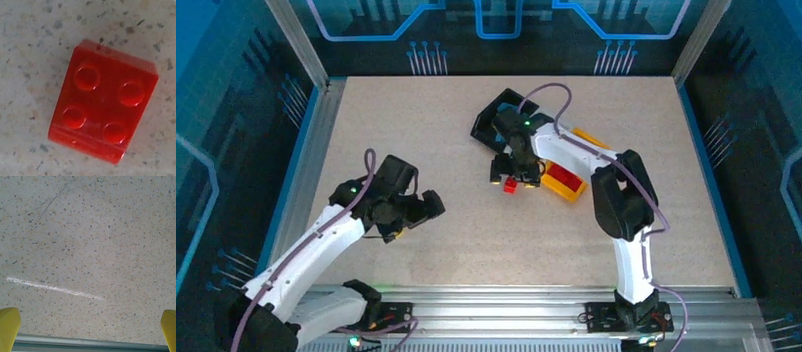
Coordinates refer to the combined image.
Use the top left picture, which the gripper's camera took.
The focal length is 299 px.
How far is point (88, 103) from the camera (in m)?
0.108
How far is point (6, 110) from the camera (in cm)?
14.2
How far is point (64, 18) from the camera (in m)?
0.120
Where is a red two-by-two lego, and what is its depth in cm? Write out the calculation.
Position in the image: (104, 103)
Edges: (61, 88), (142, 116)
Size in pixels = sqrt((142 - 61)^2 + (116 - 88)^2) = 86 px
Actual size: about 3.1 cm
Distance = focal length * actual size / size in pixels = 299 * 3.1 / 86 = 10.8 cm
